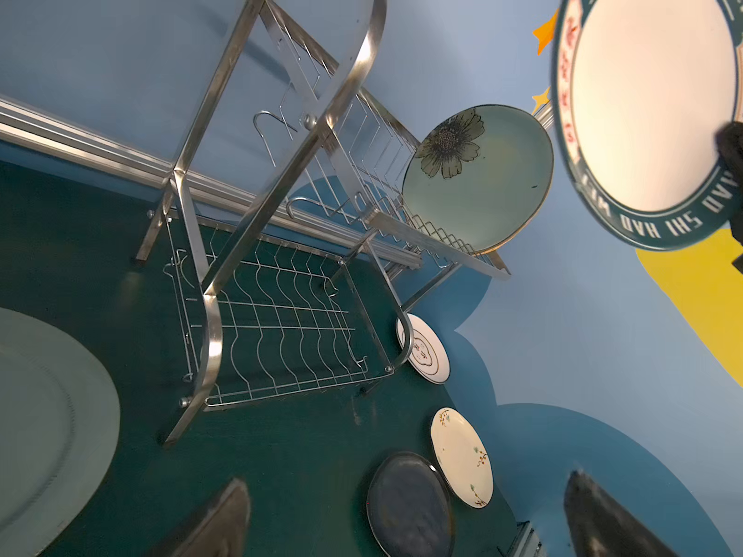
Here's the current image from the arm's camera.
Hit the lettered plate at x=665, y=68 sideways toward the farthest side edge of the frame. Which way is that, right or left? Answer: left
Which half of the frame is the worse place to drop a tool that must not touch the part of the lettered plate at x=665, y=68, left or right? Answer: right
